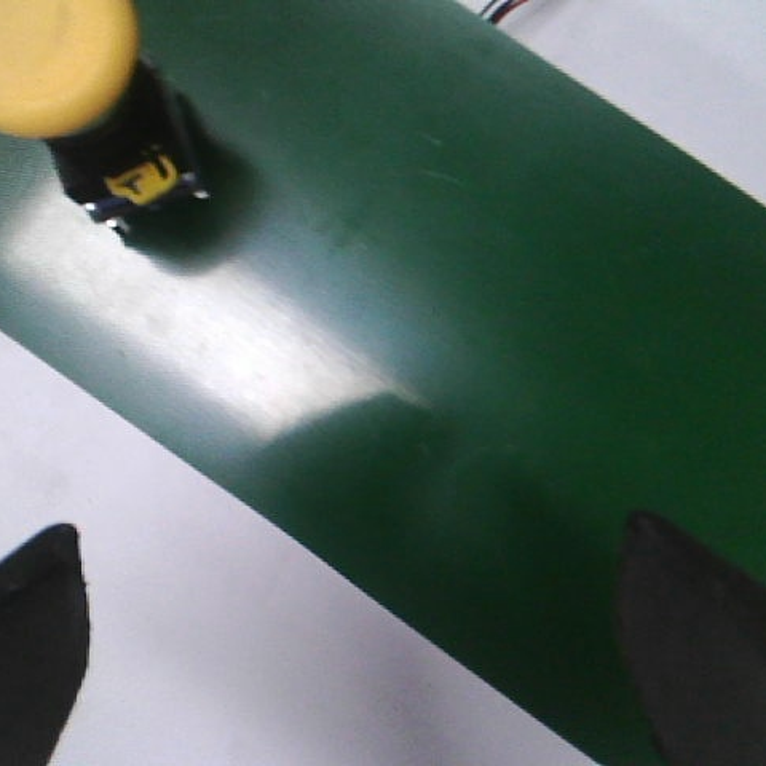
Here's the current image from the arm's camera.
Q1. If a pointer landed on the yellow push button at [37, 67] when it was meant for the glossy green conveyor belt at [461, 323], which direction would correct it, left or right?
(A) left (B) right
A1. B

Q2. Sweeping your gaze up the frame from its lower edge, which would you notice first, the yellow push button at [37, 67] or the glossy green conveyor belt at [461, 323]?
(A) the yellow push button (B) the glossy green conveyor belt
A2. B

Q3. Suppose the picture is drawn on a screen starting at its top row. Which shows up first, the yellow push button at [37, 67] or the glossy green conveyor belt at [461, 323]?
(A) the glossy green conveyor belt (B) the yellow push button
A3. B

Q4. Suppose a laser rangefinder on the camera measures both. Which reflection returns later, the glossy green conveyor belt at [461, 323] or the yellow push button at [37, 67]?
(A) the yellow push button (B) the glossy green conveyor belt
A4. B

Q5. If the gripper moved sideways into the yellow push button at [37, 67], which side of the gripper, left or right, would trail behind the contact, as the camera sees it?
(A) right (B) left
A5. A

